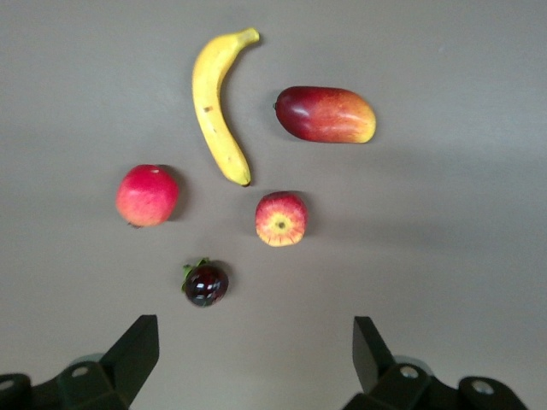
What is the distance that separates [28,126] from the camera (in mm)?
461

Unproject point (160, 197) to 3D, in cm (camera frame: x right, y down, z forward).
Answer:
(-14.4, -1.4, 41.1)

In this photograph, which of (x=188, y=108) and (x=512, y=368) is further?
(x=512, y=368)

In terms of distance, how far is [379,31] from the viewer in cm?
40.1

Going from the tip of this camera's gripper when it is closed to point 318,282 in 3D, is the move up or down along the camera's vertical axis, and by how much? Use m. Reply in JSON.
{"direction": "down", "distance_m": 0.045}

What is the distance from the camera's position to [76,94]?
0.446 meters

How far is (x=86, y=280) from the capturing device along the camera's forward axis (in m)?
0.510

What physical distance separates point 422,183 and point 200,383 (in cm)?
46.0

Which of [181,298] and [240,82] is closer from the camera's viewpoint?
[240,82]

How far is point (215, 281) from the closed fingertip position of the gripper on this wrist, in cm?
29.7

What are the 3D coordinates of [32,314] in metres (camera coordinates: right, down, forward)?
(-0.393, 0.172, 0.530)

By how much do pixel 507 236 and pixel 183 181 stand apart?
1.473ft

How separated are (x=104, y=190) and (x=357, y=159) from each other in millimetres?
359

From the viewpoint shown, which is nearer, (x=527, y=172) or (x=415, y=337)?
(x=527, y=172)

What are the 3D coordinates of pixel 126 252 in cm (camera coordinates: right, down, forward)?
(-22.4, 6.6, 49.4)

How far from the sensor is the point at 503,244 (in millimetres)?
447

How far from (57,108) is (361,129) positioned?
0.408 metres

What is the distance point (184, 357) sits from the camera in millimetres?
528

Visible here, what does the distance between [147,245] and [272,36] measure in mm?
337

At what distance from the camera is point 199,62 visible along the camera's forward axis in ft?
1.290

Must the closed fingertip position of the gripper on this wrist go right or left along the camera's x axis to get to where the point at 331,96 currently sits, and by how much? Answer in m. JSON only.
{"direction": "right", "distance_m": 0.073}

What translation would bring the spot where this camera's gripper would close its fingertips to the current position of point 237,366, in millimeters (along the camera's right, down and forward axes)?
(-52, 189, 360)

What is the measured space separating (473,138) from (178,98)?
38.8 cm

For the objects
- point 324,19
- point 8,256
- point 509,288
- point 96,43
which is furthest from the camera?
point 8,256

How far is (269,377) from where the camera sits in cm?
52.4

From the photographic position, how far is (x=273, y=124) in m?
0.437

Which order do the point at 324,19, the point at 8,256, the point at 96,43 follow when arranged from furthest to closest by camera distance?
the point at 8,256 → the point at 96,43 → the point at 324,19
